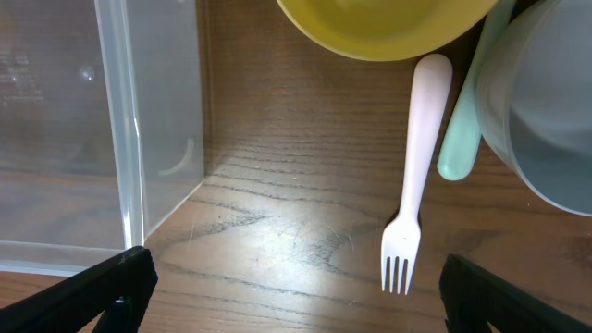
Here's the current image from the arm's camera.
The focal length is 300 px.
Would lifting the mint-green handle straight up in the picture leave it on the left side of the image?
No
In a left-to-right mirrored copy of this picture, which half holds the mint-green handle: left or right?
Left
